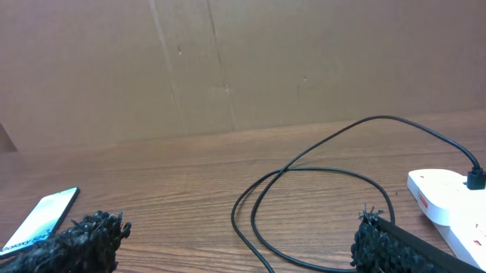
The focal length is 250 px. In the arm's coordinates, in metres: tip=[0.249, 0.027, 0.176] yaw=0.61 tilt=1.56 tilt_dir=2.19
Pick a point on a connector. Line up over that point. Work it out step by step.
Connector: at (476, 177)
Where the gripper would land: below the image
Error right in the image ≈ 0.223 m
Error up in the image ≈ 0.139 m
Image right, in the arm's axes = (cos(yaw), sin(yaw)) = (cos(0.61), sin(0.61)) = (0.820, 0.573)
Image up, in the arm's axes = (-sin(yaw), cos(yaw)) = (-0.573, 0.820)
Move = error right × image right + error up × image up = 0.223 × (0.820, 0.573) + 0.139 × (-0.573, 0.820) = (0.103, 0.242) m
Target = tip + move = (0.249, 0.027) + (0.103, 0.242) = (0.352, 0.269) m
Distance to move = √(0.103² + 0.242²) = 0.263 m
Already lined up (within 0.02 m)? 0.263 ≥ 0.02, so no
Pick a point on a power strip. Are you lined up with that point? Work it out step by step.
Power strip: at (451, 204)
Where the gripper would land: below the image
Error right in the image ≈ 0.198 m
Error up in the image ≈ 0.132 m
Image right, in the arm's axes = (cos(yaw), sin(yaw)) = (cos(0.61), sin(0.61)) = (0.820, 0.573)
Image up, in the arm's axes = (-sin(yaw), cos(yaw)) = (-0.573, 0.820)
Move = error right × image right + error up × image up = 0.198 × (0.820, 0.573) + 0.132 × (-0.573, 0.820) = (0.087, 0.222) m
Target = tip + move = (0.249, 0.027) + (0.087, 0.222) = (0.336, 0.249) m
Distance to move = √(0.087² + 0.222²) = 0.238 m
Lined up (within 0.02 m)? 0.238 ≥ 0.02, so no
